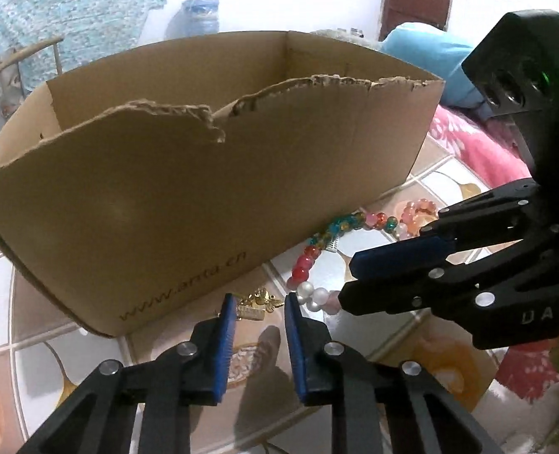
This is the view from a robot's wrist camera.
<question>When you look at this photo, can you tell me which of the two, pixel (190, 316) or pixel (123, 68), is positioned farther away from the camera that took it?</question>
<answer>pixel (123, 68)</answer>
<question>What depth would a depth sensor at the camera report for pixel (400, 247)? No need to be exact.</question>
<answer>113mm</answer>
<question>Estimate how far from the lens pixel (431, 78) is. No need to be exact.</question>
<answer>164mm</answer>
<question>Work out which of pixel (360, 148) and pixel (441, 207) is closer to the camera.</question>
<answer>pixel (360, 148)</answer>
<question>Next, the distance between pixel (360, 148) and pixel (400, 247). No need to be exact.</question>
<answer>57mm</answer>
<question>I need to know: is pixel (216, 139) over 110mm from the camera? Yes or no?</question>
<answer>no</answer>
